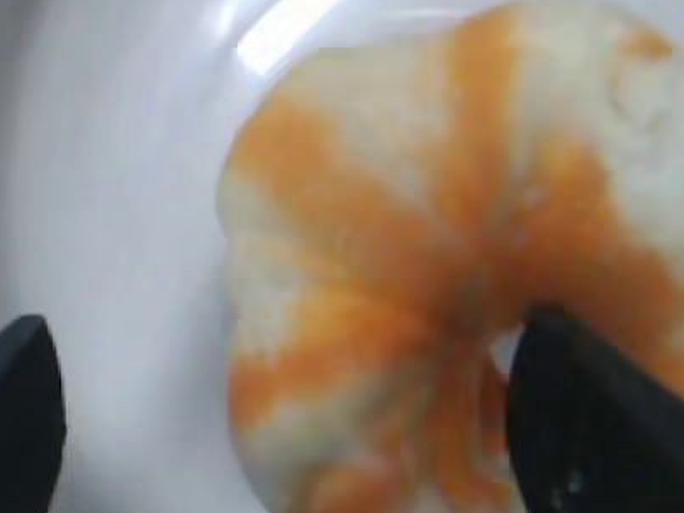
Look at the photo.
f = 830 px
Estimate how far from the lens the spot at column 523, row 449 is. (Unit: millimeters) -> 118 mm
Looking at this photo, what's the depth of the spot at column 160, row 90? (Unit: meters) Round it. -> 0.20 m
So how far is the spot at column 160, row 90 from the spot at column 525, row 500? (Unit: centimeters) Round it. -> 13 cm
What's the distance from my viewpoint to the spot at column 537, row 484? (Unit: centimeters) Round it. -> 11 cm
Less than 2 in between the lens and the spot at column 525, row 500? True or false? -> false
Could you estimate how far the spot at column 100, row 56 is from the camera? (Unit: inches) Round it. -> 8 in
